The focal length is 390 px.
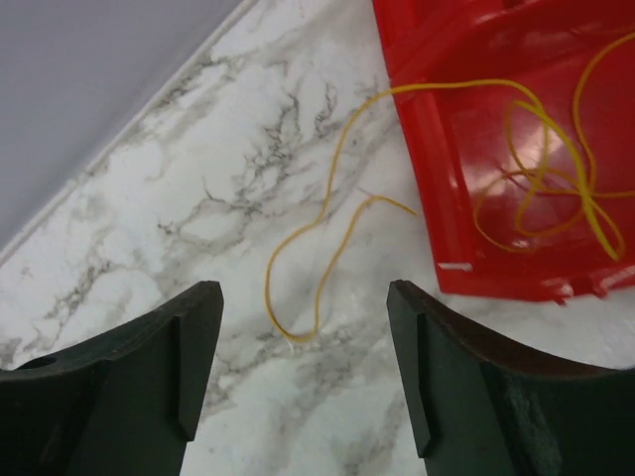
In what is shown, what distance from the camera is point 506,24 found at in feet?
0.510

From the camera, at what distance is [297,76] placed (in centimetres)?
26.5

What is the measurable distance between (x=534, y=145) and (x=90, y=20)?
273mm

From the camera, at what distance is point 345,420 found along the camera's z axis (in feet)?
0.873

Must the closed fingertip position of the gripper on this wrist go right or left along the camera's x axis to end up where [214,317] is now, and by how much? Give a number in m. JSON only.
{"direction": "left", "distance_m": 0.031}

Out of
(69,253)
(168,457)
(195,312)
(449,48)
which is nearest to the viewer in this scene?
(168,457)

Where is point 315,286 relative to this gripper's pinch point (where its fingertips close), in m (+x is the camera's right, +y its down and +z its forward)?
(0.003, 0.012, 0.120)

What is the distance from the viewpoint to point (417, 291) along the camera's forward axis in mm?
127

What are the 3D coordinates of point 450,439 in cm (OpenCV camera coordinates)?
(2.8, 4.3, 8.3)

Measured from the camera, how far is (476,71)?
197 mm

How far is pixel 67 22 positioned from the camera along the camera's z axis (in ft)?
0.753

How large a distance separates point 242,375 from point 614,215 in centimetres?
25.8

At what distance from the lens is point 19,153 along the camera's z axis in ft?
0.963

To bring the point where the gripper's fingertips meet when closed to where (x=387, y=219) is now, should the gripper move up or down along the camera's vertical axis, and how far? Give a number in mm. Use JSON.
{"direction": "up", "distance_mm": 33}

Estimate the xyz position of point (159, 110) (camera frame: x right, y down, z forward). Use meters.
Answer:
(-0.127, -0.103, 0.306)

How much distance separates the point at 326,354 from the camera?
0.268 meters

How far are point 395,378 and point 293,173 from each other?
0.503ft

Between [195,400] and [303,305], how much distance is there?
6.19 inches

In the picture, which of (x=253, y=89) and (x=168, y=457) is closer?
(x=168, y=457)

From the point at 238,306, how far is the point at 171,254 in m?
0.072

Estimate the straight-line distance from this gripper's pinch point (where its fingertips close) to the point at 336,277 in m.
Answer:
0.115

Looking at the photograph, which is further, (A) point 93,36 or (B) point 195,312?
(A) point 93,36

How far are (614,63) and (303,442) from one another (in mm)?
299

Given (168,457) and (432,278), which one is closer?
(168,457)

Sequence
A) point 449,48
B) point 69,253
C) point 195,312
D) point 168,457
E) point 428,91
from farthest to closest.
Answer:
point 69,253
point 428,91
point 449,48
point 195,312
point 168,457

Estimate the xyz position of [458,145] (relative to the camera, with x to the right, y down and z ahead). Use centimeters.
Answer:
(8.1, -5.5, 22.7)

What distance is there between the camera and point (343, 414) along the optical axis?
0.874 ft
